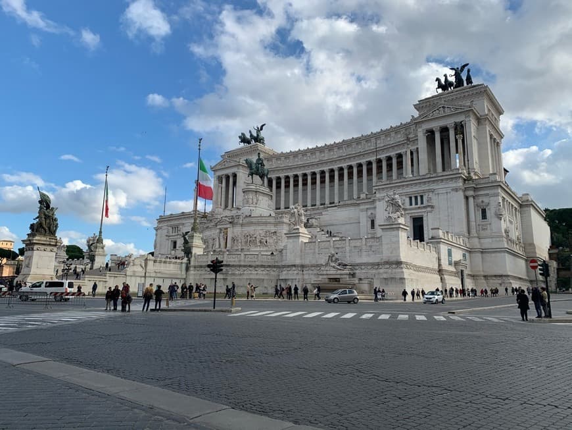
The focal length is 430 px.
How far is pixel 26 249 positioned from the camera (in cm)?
3825

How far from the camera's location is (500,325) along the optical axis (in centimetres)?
1734

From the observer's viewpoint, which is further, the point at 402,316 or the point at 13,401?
the point at 402,316

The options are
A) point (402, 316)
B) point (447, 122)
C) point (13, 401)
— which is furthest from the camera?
point (447, 122)

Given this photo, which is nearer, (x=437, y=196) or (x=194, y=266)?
(x=194, y=266)

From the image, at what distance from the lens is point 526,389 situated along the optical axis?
689 centimetres

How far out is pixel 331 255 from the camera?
4353 centimetres

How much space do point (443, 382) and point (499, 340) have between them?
6640 mm

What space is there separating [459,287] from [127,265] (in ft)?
128

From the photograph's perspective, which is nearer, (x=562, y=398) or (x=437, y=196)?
(x=562, y=398)

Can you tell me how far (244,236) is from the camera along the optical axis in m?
63.5

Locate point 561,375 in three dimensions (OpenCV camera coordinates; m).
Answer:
(5.13, 2.98, 8.01)

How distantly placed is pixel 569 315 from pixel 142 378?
21.4 metres

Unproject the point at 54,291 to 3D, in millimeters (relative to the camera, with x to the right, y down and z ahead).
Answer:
(-17911, 5911, 33281)

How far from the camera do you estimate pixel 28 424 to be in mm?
5031

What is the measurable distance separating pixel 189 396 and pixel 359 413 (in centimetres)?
243

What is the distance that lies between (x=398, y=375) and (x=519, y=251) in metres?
67.3

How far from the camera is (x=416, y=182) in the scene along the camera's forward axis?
209ft

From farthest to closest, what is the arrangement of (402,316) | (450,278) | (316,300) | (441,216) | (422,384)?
(441,216), (450,278), (316,300), (402,316), (422,384)

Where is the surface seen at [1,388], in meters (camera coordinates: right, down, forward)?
(-4.43, 2.71, 6.70)

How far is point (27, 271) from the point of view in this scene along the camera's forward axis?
37312 mm

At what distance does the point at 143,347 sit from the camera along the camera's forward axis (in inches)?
429

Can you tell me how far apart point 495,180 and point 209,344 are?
5882cm
